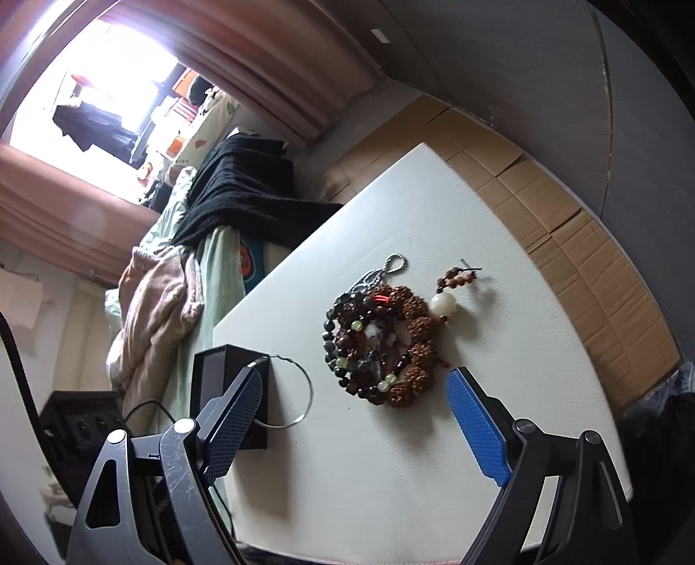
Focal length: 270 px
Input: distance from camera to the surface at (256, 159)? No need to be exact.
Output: 37 inches
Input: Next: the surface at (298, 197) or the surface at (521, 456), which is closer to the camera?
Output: the surface at (521, 456)
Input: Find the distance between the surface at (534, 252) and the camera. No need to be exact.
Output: 21 inches
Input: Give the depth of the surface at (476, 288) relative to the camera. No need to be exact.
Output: 7 inches
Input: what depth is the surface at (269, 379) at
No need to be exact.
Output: 11 inches
